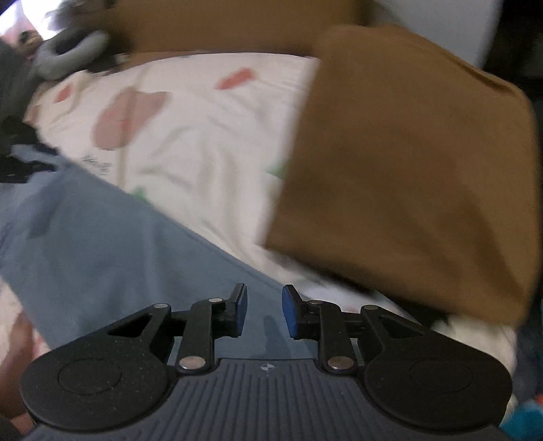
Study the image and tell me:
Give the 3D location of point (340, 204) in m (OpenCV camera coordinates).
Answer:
(0.051, -0.021, 0.186)

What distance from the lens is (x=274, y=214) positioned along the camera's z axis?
20.6 cm

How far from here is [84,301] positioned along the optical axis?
240mm

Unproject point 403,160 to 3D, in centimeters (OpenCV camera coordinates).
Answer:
(10.1, -5.5, 17.1)

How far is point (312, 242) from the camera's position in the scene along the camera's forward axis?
194 mm

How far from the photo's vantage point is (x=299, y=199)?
0.642 ft

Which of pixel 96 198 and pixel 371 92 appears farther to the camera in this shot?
pixel 96 198

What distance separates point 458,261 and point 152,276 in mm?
291

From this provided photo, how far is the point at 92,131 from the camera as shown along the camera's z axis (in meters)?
0.39

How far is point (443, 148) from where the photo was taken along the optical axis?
163 millimetres

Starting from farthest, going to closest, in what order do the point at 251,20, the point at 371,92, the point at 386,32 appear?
1. the point at 251,20
2. the point at 386,32
3. the point at 371,92

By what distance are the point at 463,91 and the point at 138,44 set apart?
0.87 metres

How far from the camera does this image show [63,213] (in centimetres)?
30.2

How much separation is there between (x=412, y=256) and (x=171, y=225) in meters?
0.24

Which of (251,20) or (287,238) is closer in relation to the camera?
(287,238)

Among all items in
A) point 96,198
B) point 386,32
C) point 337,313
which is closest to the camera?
point 337,313

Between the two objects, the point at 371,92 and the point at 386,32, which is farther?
the point at 386,32

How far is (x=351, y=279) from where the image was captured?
19.8 centimetres

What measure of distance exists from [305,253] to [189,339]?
142 mm

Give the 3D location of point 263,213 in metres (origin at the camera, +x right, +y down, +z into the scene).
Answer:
(-0.010, -0.019, 0.258)

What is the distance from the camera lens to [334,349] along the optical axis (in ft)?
0.21

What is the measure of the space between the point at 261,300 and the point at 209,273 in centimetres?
5.8

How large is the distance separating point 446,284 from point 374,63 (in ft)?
0.67
